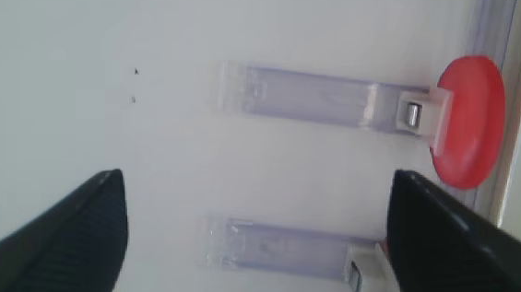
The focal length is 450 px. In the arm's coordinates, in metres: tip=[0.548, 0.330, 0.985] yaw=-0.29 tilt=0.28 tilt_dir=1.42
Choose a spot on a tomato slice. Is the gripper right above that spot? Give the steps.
Tomato slice: pixel (468, 120)
Going straight down, the gripper lands at: (264, 96)
Error right in the image ~ 0.118 m
Error up in the image ~ -0.006 m
Image right, in the arm's axes = (cos(yaw), sin(yaw)) = (cos(-0.29), sin(-0.29)) = (0.958, -0.286)
Image up, in the arm's axes = (-sin(yaw), cos(yaw)) = (0.286, 0.958)
Move = error right * image right + error up * image up = 0.118 * (0.958, -0.286) + (-0.006) * (0.286, 0.958) = (0.111, -0.039) m
Target = tip + move = (0.548, 0.330) + (0.111, -0.039) = (0.659, 0.291) m
Distance to move = sqrt(0.111**2 + (-0.039)**2) = 0.118 m
Lined up (within 0.02 m)? 0.118 >= 0.02, so no
